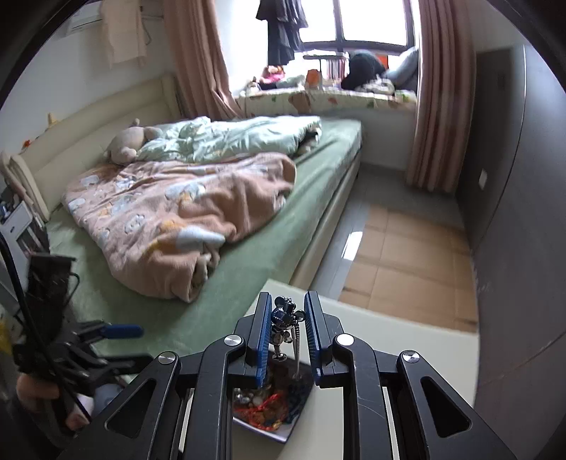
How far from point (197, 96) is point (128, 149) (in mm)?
1024

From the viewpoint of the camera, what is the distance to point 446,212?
119.4cm

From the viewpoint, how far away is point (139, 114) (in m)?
1.52

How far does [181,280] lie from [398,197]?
1.44m

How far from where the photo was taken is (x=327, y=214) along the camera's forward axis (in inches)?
33.24

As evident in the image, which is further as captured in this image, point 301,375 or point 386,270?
point 386,270

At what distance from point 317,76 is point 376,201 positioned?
109.6 centimetres

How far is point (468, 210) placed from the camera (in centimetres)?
103.8

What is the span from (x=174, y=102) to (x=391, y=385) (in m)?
2.62

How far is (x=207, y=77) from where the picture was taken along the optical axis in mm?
1427

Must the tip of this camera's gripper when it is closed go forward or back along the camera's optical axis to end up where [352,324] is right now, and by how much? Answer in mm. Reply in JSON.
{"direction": "forward", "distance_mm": 210}

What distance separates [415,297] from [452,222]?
714 mm

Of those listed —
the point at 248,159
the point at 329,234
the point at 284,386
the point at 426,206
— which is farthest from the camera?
the point at 426,206

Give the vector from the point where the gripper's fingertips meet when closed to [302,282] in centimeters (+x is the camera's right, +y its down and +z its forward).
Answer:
(5.1, 9.0, 56.6)

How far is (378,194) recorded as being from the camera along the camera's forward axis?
1.40 metres

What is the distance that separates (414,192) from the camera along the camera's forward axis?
4.537 feet

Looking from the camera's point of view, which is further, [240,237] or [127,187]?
[127,187]

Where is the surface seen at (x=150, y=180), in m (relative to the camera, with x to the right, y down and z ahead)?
(-0.577, -0.267, 0.771)

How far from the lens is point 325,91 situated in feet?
4.40

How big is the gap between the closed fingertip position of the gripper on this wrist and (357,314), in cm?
26.8

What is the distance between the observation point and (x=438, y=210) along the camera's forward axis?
1.22 metres

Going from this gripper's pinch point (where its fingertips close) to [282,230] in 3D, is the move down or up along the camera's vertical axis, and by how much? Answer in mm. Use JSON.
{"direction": "up", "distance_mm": 69}

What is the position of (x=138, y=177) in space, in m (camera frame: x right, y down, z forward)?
(-0.752, -0.334, 0.889)

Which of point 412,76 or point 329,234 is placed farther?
point 412,76

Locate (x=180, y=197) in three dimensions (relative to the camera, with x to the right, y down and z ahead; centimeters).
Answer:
(-28.4, -12.2, 52.7)

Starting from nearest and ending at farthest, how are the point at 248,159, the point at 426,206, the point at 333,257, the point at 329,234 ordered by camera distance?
the point at 248,159
the point at 329,234
the point at 333,257
the point at 426,206

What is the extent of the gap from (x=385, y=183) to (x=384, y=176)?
101 mm
